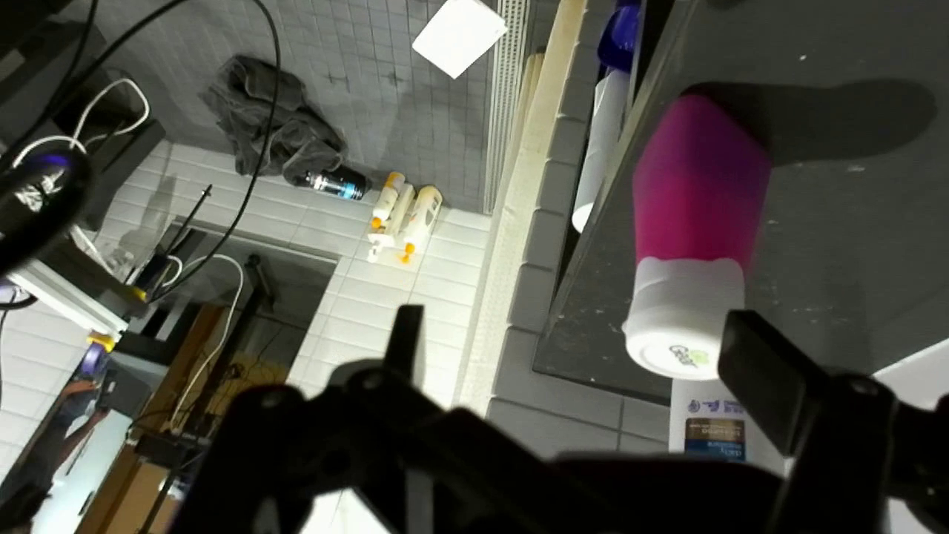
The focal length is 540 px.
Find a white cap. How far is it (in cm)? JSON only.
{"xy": [686, 291], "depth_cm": 17.6}
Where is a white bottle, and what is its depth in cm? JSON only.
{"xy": [426, 208], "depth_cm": 190.6}
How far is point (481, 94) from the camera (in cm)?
151.3
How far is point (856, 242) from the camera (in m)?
0.257
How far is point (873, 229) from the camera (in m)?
0.248
